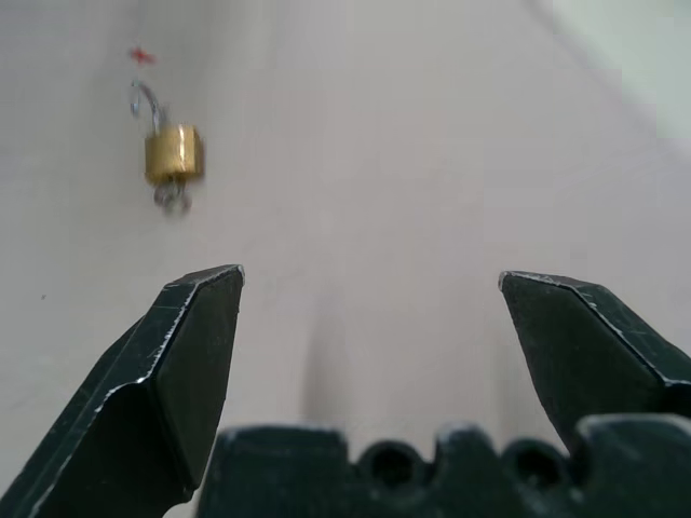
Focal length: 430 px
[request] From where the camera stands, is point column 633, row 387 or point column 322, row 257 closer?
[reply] Point column 633, row 387, by the look of it.
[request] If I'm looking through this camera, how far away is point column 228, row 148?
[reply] The camera is 8.0 in from point column 228, row 148.
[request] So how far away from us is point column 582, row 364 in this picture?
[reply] Around 2.9 in.
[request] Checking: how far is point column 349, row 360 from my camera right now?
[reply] Approximately 6.4 in.
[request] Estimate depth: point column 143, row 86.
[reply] That's 8.5 in.
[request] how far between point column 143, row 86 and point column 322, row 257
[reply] Just about 5.2 in.
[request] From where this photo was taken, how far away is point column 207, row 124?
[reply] 8.2 in or so.
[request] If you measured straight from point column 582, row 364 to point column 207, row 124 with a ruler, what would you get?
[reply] Around 7.6 in, point to point.
